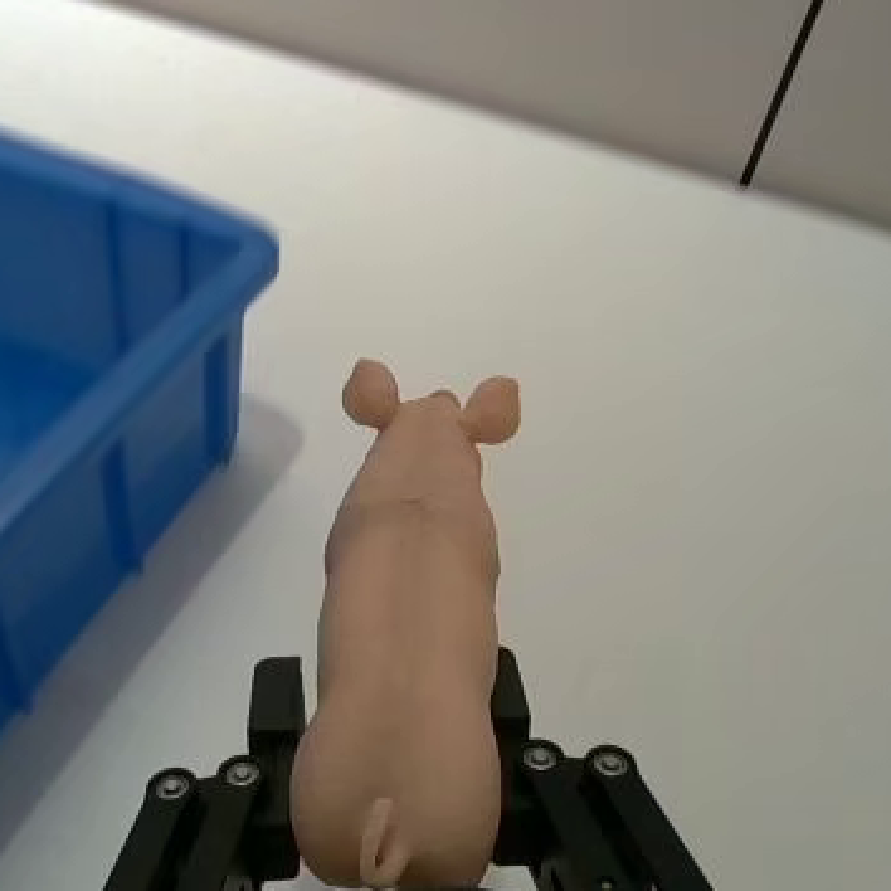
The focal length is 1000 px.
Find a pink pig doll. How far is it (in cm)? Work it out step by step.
Pixel: (409, 612)
Edge pixels: (319, 622), (497, 631)
Size in pixels = sqrt((497 - 319)**2 + (631 - 622)**2) = 178 px
True size ~ 2.8 cm
Depth = focal length * true size / size in pixels = 1000 * 2.8 / 178 = 15.7 cm
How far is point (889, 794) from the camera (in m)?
0.247
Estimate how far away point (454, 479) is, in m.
0.168
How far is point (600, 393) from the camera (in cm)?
35.0
